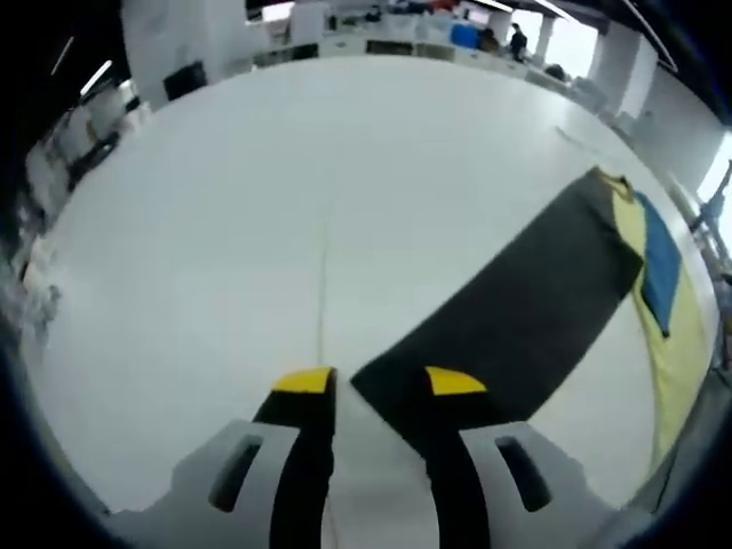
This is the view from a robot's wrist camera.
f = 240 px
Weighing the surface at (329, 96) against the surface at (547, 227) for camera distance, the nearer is the surface at (547, 227).
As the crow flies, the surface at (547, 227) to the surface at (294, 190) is 236 mm.
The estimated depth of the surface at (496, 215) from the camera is 193 mm.
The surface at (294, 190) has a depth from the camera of 201 mm.
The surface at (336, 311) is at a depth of 145 mm.
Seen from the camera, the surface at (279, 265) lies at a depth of 161 mm.
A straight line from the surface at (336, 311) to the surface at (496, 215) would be 157 mm long.
